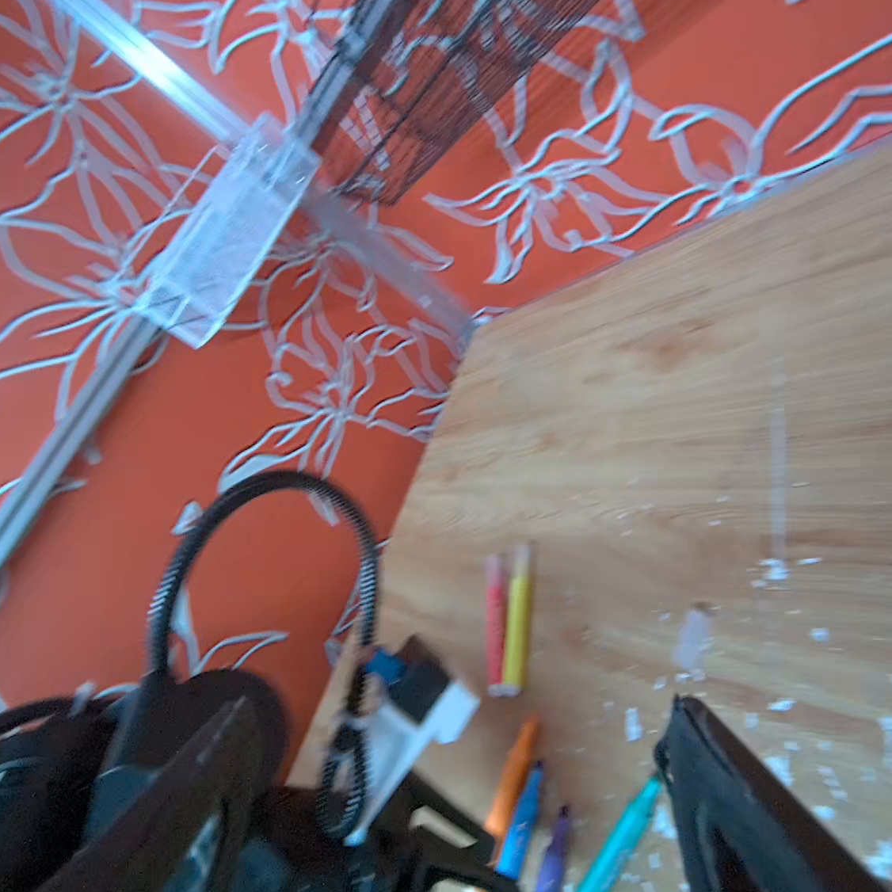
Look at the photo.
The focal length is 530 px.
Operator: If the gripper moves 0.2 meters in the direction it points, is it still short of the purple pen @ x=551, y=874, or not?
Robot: no
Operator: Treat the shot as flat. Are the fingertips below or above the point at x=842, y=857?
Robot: above
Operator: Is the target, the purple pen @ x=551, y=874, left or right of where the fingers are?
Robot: right
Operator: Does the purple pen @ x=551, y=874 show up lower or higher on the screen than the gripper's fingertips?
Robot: lower
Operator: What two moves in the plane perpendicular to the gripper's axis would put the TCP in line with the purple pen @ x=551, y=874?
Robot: right by 0.063 meters, down by 0.329 meters
